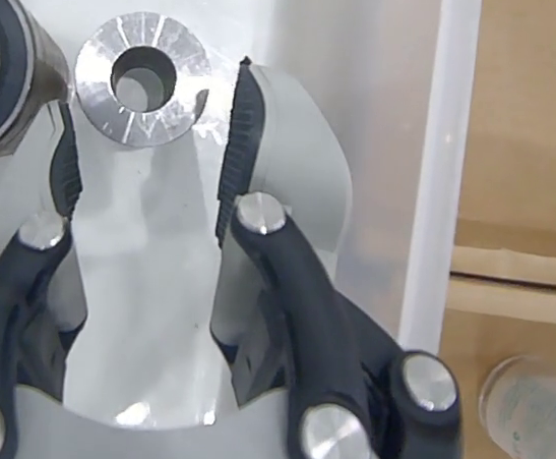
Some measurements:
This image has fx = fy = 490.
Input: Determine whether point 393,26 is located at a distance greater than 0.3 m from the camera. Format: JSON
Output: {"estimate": false}
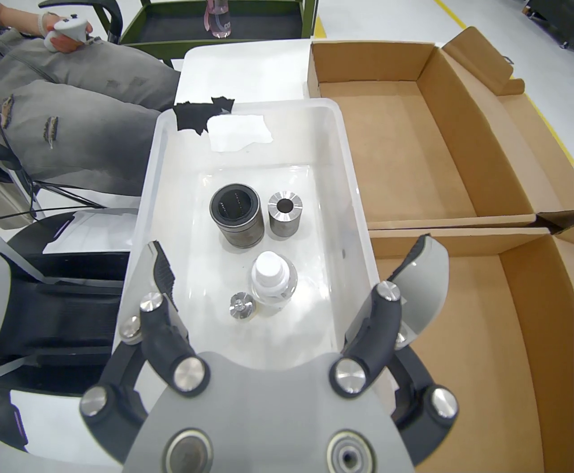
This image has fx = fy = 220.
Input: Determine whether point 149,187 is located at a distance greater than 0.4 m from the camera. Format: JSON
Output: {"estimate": false}
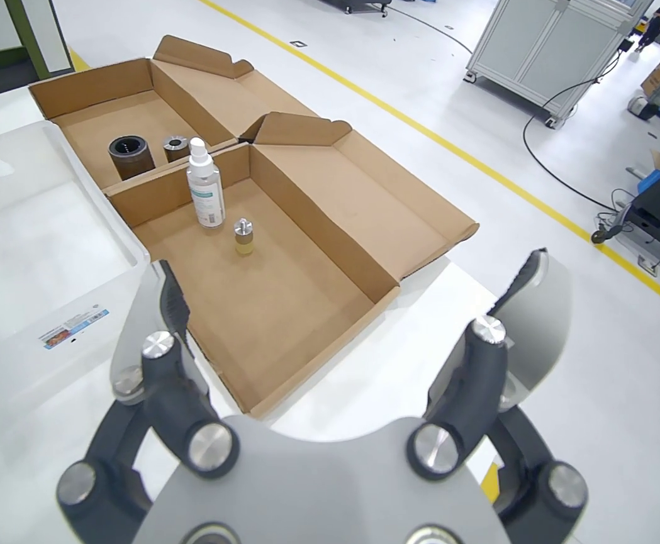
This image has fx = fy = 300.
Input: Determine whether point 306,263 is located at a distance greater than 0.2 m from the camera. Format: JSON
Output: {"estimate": true}
